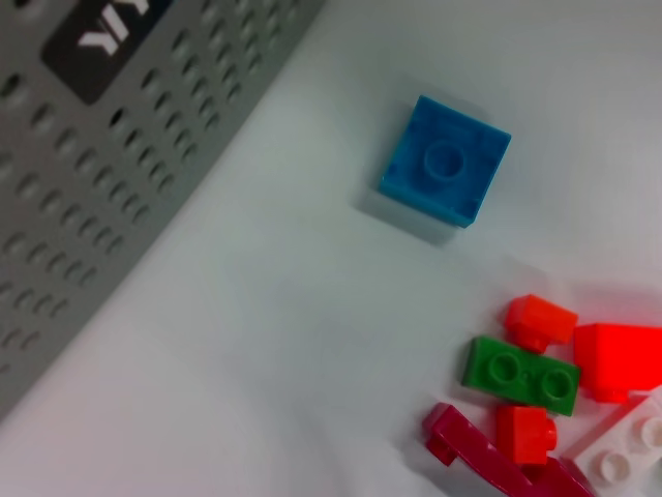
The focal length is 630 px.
What's the range from the camera to the point at (x=177, y=339)? Give it in mm.
=> roughly 195 mm
Depth to the point at (x=442, y=401), please. Give it in mm.
=> roughly 195 mm
Could you estimate how far the blue block at (x=445, y=159) is from the camera? Give it in mm.
=> roughly 200 mm
Give the range difference of the point at (x=358, y=114) relative to the point at (x=138, y=176). Give it in mm.
=> roughly 65 mm
From the camera, how far is the point at (x=358, y=42)? Give it in mm.
=> roughly 216 mm
How far off is the point at (x=241, y=144) from whoever took this picture? Give it in mm.
=> roughly 207 mm
depth from camera for the point at (x=518, y=89)
Give it in mm.
=> roughly 215 mm
